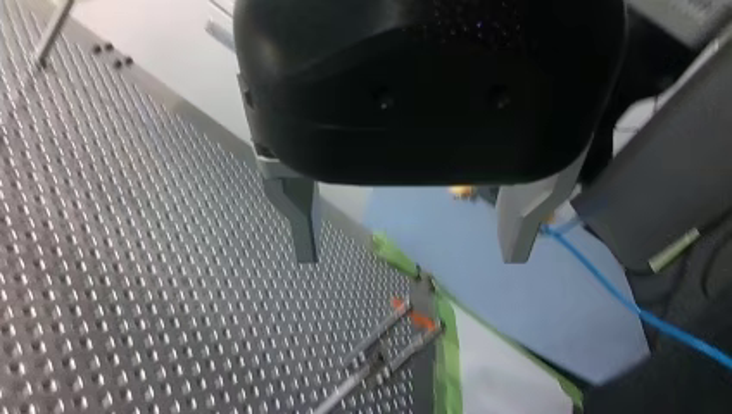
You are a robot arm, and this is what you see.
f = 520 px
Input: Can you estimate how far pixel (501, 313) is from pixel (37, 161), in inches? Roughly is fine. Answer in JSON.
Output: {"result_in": 28}
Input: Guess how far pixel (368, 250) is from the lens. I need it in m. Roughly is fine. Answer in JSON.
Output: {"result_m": 0.74}
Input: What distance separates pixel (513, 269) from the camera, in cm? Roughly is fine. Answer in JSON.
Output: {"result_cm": 100}
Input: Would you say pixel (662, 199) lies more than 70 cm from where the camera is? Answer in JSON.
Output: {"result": true}
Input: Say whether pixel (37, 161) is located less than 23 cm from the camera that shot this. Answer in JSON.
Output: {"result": false}
